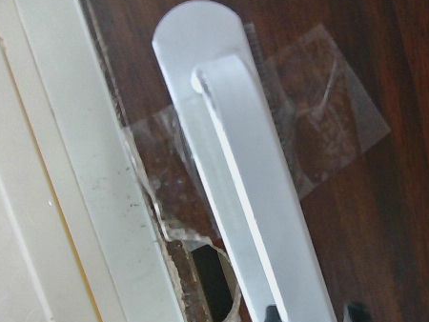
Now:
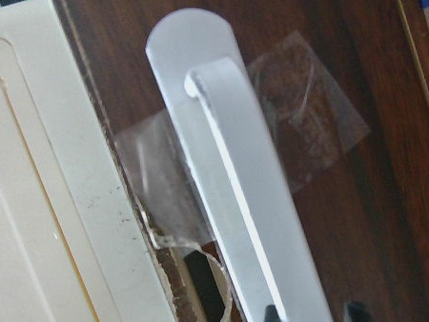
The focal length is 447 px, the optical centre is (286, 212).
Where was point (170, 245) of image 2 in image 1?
[181, 238]
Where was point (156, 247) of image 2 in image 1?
[168, 239]
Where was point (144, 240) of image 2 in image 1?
[153, 229]
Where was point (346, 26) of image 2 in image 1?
[392, 3]
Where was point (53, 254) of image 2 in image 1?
[52, 238]
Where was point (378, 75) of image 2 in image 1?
[422, 61]
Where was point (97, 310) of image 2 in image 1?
[98, 301]
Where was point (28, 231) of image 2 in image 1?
[24, 211]
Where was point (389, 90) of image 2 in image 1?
out of view
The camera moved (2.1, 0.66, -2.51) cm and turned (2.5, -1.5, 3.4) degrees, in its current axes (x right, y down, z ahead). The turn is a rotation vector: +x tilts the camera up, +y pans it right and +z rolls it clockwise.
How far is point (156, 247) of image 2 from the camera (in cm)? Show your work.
In image 1: (168, 239)
Lens distortion: small
Corrected for the turn = (168, 239) rotated by (-2.5, 1.5, -3.4) degrees = (182, 265)
Parallax in x = 182 - 156 = 26 px
Pixels from centre = 182 - 286 = -104 px
Depth = (focal length * move right - pixels from centre * move ahead) / parallax = (447 * 2.1 - (-104) * (-2.51)) / 26 = (938.7 - 261.04) / 26 = 677.66 / 26 = 26.1 cm
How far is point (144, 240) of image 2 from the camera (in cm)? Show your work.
In image 1: (153, 229)
Lens distortion: small
Corrected for the turn = (153, 229) rotated by (-2.5, 1.5, -3.4) degrees = (167, 256)
Parallax in x = 167 - 144 = 23 px
Pixels from centre = 167 - 286 = -119 px
Depth = (focal length * move right - pixels from centre * move ahead) / parallax = (447 * 2.1 - (-119) * (-2.51)) / 23 = (938.7 - 298.69) / 23 = 640.01 / 23 = 27.8 cm
